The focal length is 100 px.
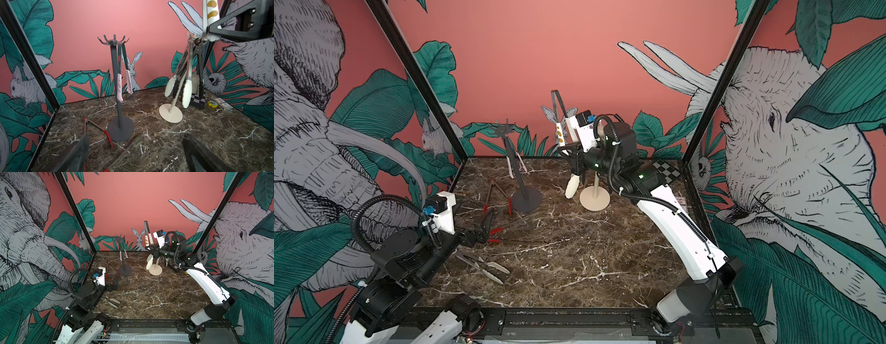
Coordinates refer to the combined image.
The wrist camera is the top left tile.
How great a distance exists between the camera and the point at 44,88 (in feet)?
1.833

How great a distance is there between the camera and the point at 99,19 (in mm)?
516

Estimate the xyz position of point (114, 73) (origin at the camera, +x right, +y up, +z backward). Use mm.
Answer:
(-70, 33, -336)

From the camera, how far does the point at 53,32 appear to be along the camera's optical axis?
0.479 m

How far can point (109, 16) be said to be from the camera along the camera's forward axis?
52.2 cm

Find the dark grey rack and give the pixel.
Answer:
(117, 89)

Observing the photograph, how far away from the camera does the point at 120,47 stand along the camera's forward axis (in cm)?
29.1

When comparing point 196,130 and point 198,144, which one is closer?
point 198,144

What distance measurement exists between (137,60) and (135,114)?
0.353 m

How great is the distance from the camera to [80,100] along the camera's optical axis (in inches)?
27.50

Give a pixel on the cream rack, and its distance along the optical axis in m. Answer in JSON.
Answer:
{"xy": [170, 113], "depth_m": 0.587}

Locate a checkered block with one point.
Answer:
(197, 99)

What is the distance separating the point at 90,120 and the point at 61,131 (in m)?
0.143

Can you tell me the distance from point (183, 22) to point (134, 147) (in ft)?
2.585

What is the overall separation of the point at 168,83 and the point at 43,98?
0.708m

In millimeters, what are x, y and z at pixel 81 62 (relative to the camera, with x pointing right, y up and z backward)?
(-323, 120, -582)

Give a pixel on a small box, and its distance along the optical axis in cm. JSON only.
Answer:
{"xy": [223, 104], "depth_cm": 64.4}

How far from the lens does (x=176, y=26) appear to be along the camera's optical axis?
66.8cm

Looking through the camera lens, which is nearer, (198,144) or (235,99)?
(198,144)

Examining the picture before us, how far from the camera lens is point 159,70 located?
79.9 cm

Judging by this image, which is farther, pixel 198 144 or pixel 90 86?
pixel 90 86
